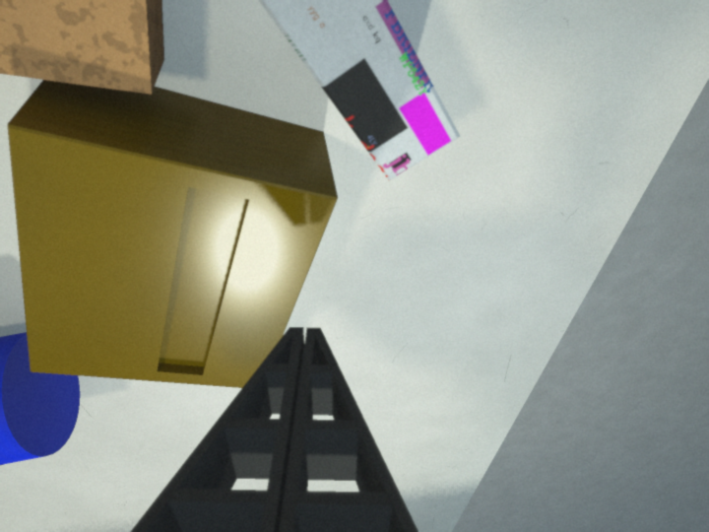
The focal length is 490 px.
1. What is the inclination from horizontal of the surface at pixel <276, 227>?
About 0 degrees.
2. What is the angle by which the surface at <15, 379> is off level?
About 90 degrees.
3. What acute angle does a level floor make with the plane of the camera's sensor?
About 43 degrees.
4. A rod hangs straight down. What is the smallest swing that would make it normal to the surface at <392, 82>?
About 0 degrees.
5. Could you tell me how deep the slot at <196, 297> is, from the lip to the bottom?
About 4 mm.
